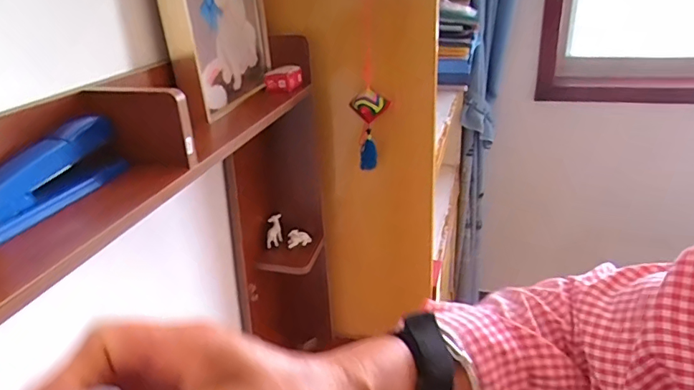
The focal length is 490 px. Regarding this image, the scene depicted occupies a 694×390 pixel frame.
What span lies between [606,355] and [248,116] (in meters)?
0.574

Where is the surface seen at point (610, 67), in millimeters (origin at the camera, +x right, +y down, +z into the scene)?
(731, -355, 1366)

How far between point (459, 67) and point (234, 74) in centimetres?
78.8

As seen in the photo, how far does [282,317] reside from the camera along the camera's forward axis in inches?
38.95

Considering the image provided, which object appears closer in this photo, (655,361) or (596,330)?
(655,361)

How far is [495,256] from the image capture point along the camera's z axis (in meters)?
1.873

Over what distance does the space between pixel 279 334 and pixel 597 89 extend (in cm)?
113.3

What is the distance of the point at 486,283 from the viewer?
1970 millimetres

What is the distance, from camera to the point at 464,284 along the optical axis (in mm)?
1951

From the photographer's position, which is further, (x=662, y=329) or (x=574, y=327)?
(x=574, y=327)

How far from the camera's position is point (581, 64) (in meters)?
1.438

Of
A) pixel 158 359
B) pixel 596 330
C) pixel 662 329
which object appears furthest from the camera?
pixel 596 330

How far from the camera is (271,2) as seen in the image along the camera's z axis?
34.03 inches

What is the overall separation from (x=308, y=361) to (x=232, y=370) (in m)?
0.043

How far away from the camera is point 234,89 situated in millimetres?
677

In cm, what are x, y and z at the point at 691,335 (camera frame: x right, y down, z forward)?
(16.9, 6.9, 24.2)

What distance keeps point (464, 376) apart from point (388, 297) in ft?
2.260

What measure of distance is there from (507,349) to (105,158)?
0.377 meters

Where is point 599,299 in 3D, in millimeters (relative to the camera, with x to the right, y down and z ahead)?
(159, 65, 309)

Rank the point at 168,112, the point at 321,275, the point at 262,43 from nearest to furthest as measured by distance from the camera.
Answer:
the point at 168,112, the point at 262,43, the point at 321,275

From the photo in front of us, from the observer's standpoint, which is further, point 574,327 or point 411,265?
point 411,265

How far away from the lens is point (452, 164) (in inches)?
64.20

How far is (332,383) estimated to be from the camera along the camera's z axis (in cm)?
23.8
